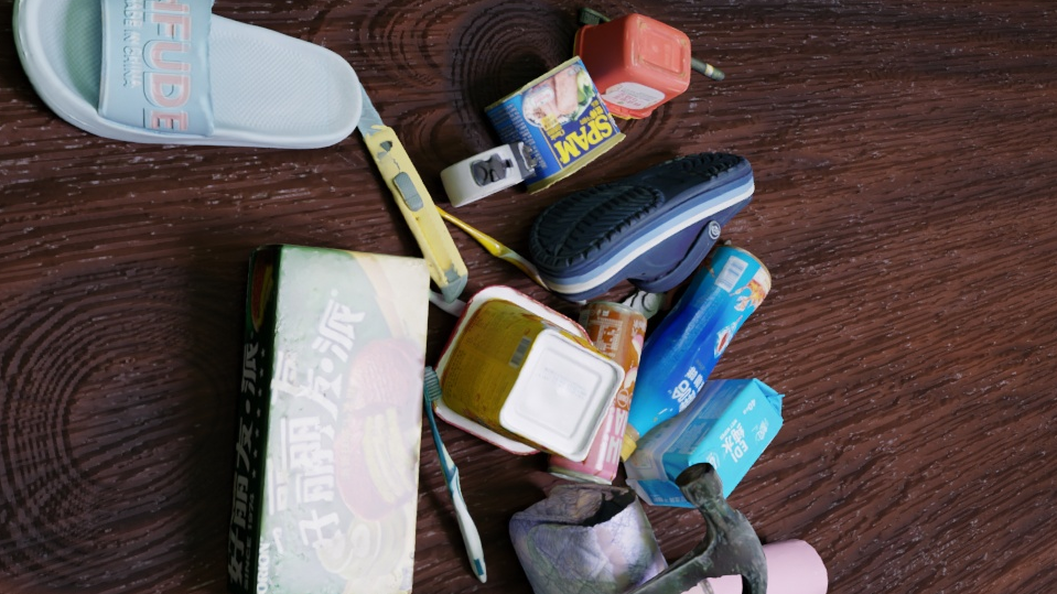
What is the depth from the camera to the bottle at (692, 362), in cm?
89.9
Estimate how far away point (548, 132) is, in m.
0.841
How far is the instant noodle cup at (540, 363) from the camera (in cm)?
75.6
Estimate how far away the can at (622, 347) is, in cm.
84.1
